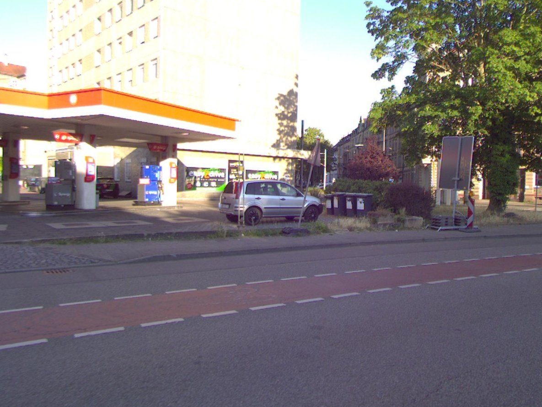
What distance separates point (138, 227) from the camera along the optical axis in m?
14.9

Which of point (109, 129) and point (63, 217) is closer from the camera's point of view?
point (63, 217)

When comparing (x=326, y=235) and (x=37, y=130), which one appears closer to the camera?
(x=326, y=235)

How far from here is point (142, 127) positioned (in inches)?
811

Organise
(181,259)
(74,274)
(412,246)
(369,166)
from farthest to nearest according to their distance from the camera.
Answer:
(369,166) > (412,246) > (181,259) > (74,274)

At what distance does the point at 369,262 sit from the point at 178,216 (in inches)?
428

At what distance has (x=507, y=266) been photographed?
9130mm

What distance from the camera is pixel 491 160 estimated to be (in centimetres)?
2283

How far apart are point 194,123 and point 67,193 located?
5.86 m

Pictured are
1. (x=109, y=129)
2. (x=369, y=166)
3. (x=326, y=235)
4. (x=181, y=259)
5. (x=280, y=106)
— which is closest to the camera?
(x=181, y=259)

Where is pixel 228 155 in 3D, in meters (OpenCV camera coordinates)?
(-3.24, -3.52, 35.00)

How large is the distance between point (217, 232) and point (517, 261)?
7772mm

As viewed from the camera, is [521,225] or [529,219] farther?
[529,219]

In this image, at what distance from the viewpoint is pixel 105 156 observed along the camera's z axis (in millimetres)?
38018

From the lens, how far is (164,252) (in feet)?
34.9

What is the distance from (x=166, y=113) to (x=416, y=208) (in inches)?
427

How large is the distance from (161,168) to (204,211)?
11.8 feet

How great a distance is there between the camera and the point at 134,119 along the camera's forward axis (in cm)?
1762

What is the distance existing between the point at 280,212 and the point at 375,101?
12838 mm

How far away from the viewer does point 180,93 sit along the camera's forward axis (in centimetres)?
3219

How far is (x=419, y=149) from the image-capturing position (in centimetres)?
2806

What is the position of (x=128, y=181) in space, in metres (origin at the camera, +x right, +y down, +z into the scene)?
(-10.90, -1.61, 35.85)

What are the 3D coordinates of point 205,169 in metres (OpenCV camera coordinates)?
(-4.76, -2.40, 33.83)
